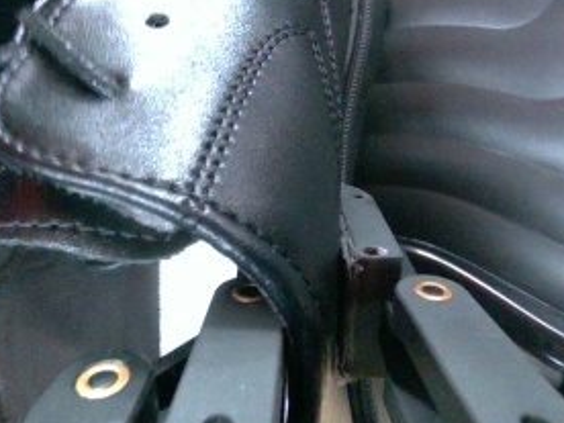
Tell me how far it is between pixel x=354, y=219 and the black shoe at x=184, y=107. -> 1.7in
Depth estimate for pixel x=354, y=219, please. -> 3.6in
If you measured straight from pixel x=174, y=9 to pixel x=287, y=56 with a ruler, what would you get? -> 0.8in
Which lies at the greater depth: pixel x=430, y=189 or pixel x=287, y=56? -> pixel x=430, y=189
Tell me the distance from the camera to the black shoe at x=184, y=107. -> 2.6in
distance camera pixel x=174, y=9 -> 2.9in
